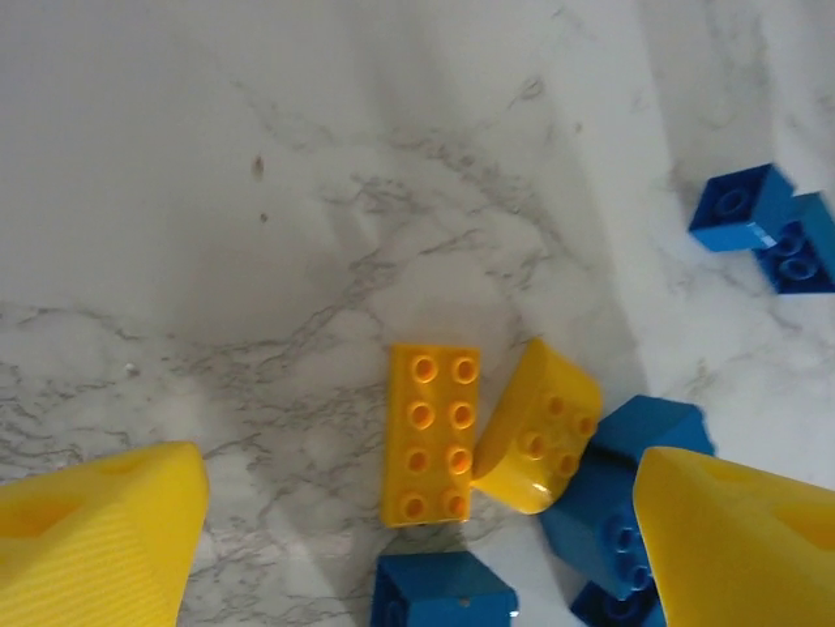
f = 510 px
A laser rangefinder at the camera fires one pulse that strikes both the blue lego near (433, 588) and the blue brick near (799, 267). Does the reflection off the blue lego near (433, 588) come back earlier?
yes
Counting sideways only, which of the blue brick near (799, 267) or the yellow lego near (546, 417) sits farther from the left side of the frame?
the blue brick
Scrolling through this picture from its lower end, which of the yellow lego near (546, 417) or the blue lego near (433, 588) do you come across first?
the blue lego
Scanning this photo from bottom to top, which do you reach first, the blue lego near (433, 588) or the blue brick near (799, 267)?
the blue lego
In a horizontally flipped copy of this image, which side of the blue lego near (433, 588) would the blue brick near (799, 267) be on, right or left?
left
